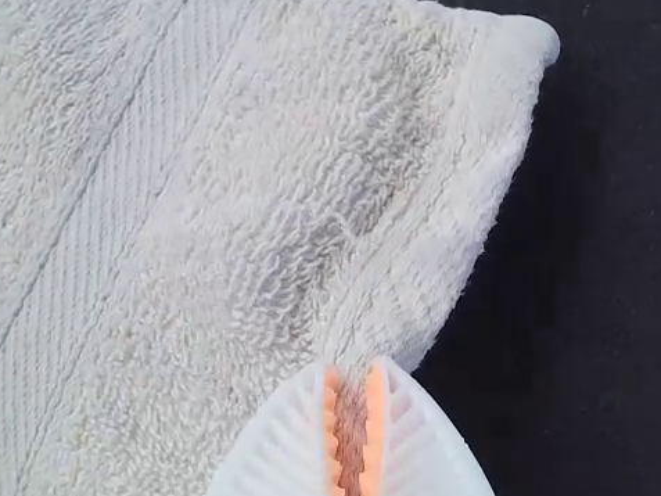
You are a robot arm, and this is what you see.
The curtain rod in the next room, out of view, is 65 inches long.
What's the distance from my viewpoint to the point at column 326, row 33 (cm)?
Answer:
approx. 15.9 cm
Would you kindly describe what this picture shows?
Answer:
A pale terry towel lies on a dark surface, with the white and orange jaws of a gripper at its hemmed edge.
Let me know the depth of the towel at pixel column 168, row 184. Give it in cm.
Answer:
approx. 15.6 cm
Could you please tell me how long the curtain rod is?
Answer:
The curtain rod is 65 inches long.
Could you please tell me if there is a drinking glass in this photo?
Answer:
No, there is no drinking glass in this photo.
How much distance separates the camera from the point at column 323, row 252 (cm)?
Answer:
approx. 14.6 cm
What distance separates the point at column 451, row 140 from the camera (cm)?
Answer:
approx. 14.8 cm
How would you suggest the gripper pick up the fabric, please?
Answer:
Pinch the hemmed edge and lift gently.
